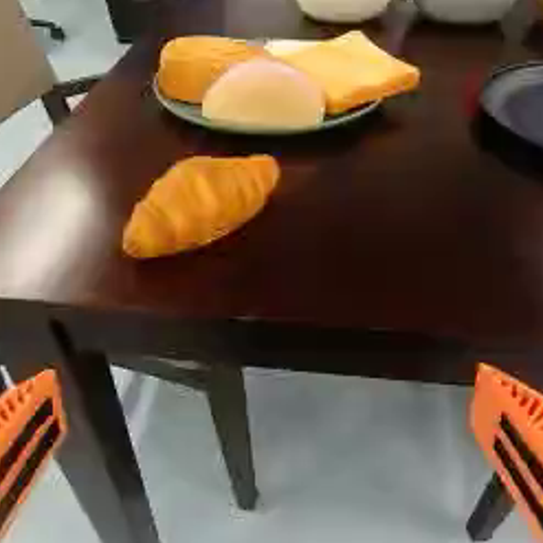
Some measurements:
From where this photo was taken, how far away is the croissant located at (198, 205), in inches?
14in
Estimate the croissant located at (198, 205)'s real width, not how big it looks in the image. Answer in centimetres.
7cm
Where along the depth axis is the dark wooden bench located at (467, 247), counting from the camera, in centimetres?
38cm
